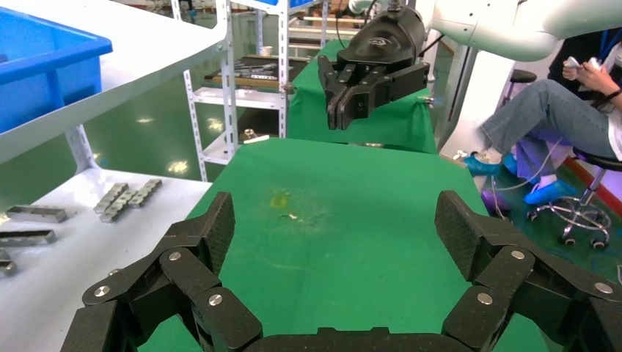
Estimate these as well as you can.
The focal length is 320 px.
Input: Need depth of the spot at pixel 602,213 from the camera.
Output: Estimated at 190.0 centimeters.
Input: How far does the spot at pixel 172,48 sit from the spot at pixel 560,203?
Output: Estimated: 236.6 centimeters.
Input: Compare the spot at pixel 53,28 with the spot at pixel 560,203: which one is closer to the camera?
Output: It looks like the spot at pixel 53,28 is nearer.
